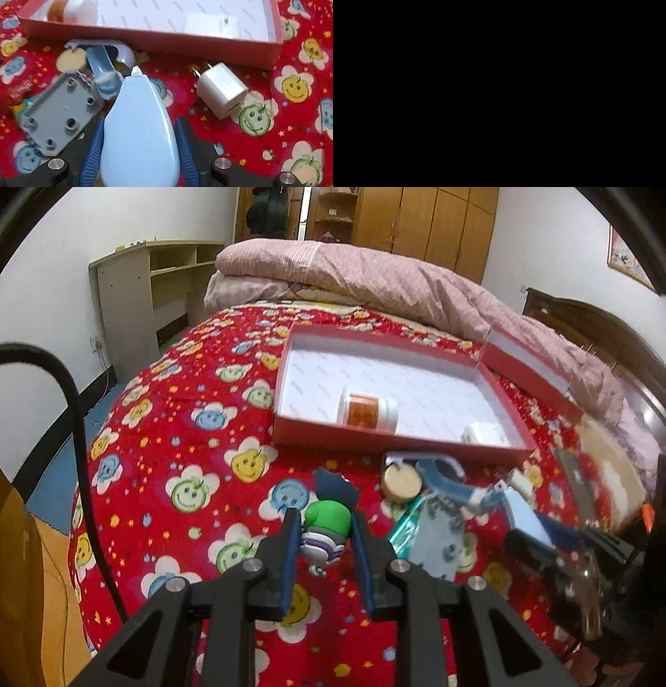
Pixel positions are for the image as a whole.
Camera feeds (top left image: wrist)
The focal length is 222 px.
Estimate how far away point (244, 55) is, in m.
0.165
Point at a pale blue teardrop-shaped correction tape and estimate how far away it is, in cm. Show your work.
Location: (139, 147)
Edges: (103, 136), (175, 136)
Size in pixels = 175 - 103 = 72 px
Real size ≈ 3.4 cm
Depth = focal length * real size / size in pixels = 222 * 3.4 / 72 = 10.5 cm
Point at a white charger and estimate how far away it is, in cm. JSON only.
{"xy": [211, 24], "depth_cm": 18.6}
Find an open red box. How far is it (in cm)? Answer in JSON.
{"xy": [152, 40], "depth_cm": 18.4}
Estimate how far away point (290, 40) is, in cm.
18.8
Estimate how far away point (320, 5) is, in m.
0.219
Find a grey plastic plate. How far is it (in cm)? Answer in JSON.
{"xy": [66, 111], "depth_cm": 16.3}
